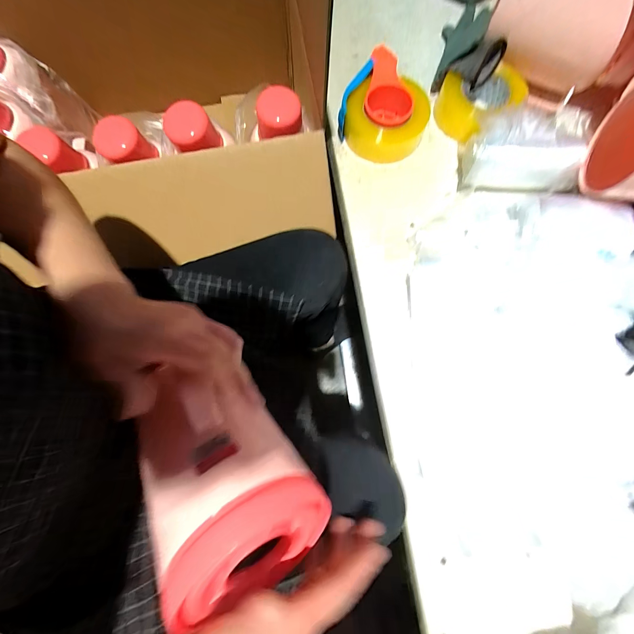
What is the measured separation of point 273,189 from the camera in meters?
0.471

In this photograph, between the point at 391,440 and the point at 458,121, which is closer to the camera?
the point at 391,440

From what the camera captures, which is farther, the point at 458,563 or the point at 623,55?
the point at 623,55

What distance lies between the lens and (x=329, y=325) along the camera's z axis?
23.49 inches

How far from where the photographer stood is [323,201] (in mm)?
485

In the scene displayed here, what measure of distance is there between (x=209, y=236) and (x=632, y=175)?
0.613 metres

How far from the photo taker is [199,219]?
0.535 metres

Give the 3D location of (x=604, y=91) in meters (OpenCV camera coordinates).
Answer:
(0.473, -0.371, 0.477)

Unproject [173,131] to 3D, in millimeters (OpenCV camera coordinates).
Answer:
(-235, -303, 474)

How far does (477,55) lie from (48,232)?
64.6 cm

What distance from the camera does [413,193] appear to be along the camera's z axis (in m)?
0.478

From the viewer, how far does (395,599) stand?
619 millimetres

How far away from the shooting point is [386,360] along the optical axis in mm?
424

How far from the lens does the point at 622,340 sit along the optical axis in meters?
0.349

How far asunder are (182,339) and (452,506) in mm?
393

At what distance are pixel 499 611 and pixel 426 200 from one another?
1.838ft

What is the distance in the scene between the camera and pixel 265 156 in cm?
43.7

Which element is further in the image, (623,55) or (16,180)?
(623,55)

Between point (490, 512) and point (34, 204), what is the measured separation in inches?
24.23

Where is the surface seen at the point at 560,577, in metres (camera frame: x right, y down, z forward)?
(0.284, 0.304, 0.338)

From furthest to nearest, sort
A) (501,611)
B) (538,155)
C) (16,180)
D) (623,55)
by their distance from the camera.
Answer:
1. (623,55)
2. (538,155)
3. (501,611)
4. (16,180)

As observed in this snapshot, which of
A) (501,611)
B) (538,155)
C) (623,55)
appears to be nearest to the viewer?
(501,611)

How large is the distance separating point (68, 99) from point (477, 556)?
1.129m
